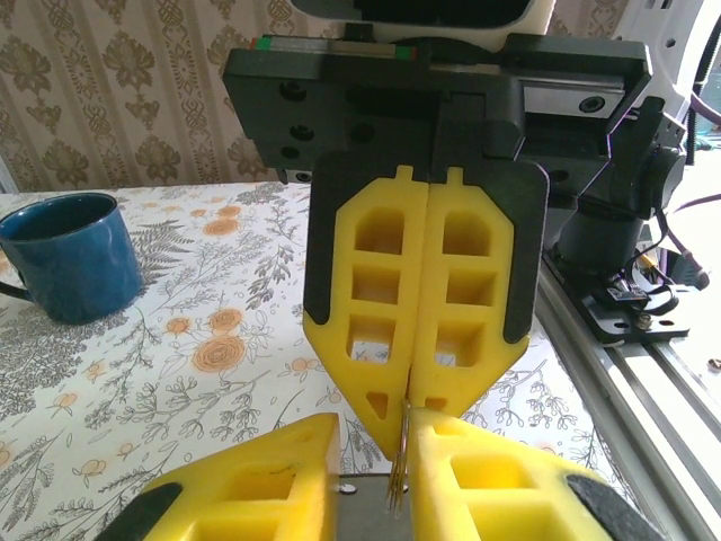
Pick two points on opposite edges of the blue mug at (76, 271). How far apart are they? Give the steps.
True size ≈ 11.6 cm
Opposite edges: (49, 198), (94, 319)
Size in the image = √((94 − 49)² + (319 − 198)²) = 129 px
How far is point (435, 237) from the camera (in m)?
0.096
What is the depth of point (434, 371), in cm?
9.7
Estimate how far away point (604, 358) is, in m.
0.319
